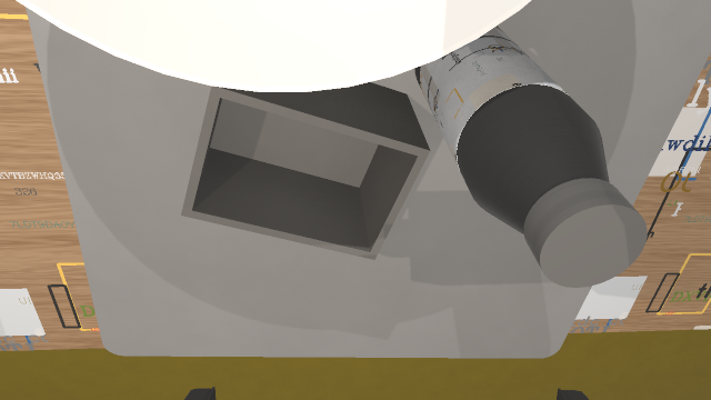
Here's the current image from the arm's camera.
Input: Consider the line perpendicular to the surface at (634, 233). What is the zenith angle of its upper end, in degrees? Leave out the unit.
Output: 0
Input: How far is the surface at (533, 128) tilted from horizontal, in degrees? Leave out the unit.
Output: 70
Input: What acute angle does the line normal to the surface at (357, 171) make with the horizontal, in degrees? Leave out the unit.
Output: 90
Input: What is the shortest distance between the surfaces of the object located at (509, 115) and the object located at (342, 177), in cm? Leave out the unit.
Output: 0.8
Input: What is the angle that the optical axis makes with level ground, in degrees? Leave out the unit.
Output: 55
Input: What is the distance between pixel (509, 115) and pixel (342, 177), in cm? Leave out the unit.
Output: 13.9
